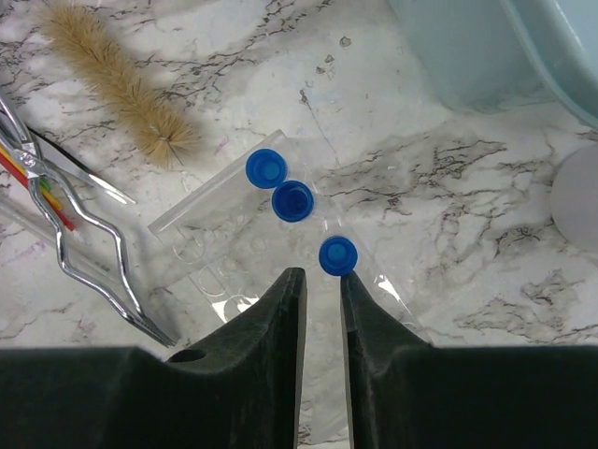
point (x=63, y=259) distance to camera (centimetres):
21.7
camera distance point (x=532, y=243) minus point (x=548, y=43) (centimetres):
14.1
point (x=360, y=349) z-depth (centimetres):
7.5
depth to point (x=447, y=50) (centimetres):
14.7
point (x=72, y=195) range from camera (centimetres):
21.7
point (x=360, y=349) distance from point (x=532, y=243) (centimetres):
18.1
measured depth of point (x=434, y=83) (centimetres):
20.2
